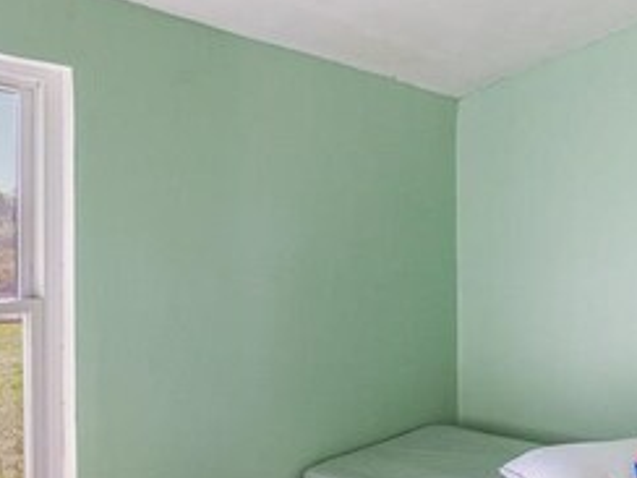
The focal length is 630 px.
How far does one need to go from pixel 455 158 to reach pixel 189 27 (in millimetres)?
1531

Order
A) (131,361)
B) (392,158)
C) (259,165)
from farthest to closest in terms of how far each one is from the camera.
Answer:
1. (392,158)
2. (259,165)
3. (131,361)

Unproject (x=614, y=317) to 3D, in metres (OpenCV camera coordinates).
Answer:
(1.31, 0.35, 2.56)

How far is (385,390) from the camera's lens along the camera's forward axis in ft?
8.96

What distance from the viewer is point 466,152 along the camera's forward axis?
3.15 metres

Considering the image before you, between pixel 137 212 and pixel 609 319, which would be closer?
pixel 137 212

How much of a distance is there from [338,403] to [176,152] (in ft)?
3.84

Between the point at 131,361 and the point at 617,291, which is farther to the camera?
the point at 617,291

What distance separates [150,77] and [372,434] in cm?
164

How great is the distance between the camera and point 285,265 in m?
2.39

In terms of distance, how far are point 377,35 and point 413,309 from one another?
121 centimetres

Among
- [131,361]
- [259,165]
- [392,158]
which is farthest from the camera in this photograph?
[392,158]

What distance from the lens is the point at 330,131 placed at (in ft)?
8.44

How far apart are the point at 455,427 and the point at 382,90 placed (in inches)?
63.2

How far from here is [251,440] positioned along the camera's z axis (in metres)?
2.23

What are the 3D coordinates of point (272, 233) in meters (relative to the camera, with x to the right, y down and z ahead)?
(-0.14, -0.01, 2.35)

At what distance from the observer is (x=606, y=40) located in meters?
2.67

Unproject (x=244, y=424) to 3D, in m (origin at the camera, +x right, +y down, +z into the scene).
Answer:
(-0.24, 0.66, 2.22)

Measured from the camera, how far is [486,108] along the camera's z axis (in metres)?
3.07

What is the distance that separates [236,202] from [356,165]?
641mm

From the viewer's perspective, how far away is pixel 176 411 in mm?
2050

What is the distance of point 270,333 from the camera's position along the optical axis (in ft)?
7.62

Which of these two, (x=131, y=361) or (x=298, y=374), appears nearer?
(x=131, y=361)
